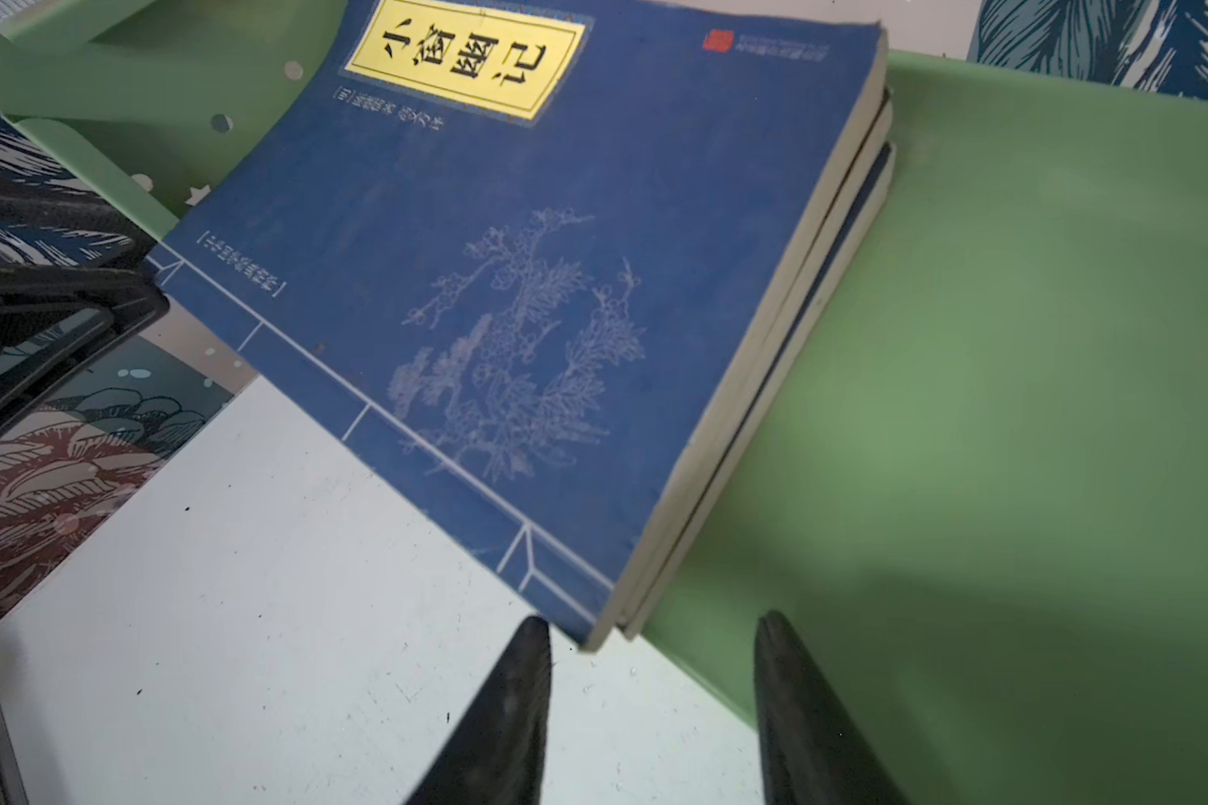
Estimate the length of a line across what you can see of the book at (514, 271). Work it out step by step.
Actual span ≈ 12.5 cm
Edge pixels: (375, 470), (698, 10)
Span in the image = √((698 - 375)² + (470 - 10)²) = 562 px
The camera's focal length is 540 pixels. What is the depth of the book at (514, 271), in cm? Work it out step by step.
Distance from the camera = focal length × actual span / span in the image = 540 × 12.5 / 562 = 12.0 cm
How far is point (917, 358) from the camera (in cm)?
13.1
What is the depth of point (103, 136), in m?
0.16
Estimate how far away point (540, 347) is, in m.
0.11
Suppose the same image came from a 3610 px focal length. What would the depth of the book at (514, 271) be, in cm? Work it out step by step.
Distance from the camera = focal length × actual span / span in the image = 3610 × 12.5 / 562 = 80.3 cm
